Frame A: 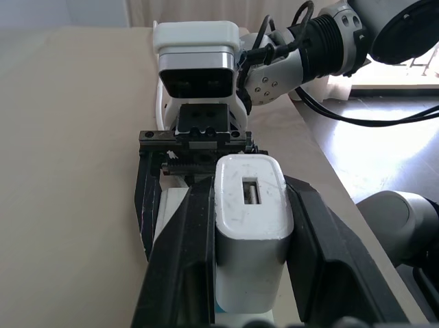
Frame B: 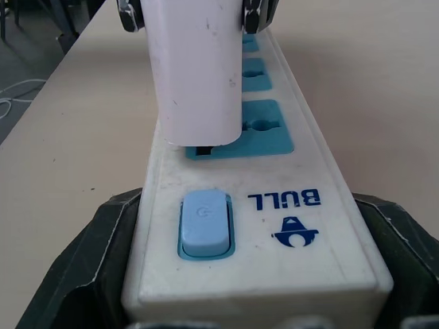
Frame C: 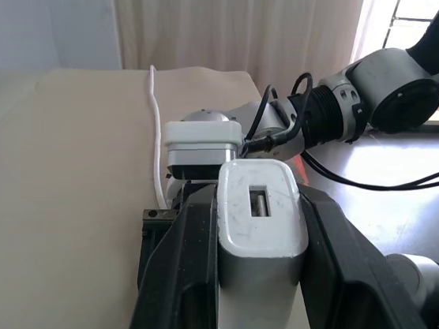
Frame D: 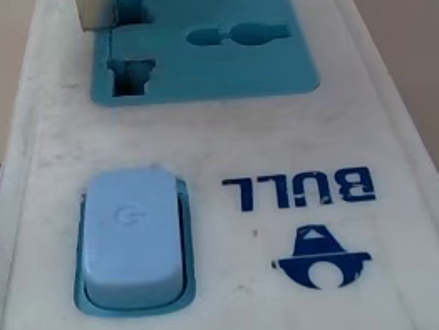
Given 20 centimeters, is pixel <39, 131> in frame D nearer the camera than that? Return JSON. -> {"value": true}
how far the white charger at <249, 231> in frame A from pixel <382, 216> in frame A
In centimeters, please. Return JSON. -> {"value_cm": 36}
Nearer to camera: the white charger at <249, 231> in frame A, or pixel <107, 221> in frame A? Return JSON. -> {"value": "white charger at <249, 231> in frame A"}
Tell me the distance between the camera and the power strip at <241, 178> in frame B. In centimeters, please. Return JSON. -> {"value_cm": 9}
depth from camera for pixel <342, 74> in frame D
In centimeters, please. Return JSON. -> {"value_cm": 9}
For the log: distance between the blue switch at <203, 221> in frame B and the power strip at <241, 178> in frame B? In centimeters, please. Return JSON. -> {"value_cm": 2}
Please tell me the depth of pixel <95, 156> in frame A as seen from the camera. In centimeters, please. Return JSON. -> {"value_cm": 25}
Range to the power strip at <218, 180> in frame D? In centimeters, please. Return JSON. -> {"value_cm": 8}
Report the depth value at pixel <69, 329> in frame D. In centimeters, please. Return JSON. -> {"value_cm": 7}
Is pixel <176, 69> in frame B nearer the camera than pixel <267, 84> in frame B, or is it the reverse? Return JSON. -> {"value": "pixel <176, 69> in frame B"}
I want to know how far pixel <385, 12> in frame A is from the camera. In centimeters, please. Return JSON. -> {"value_cm": 23}
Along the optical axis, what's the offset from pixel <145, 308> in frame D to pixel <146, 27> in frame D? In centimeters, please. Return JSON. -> {"value_cm": 3}
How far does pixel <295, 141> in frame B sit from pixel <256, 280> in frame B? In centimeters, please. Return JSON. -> {"value_cm": 5}
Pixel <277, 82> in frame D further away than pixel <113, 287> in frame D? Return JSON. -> {"value": true}
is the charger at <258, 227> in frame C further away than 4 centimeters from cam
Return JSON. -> {"value": true}
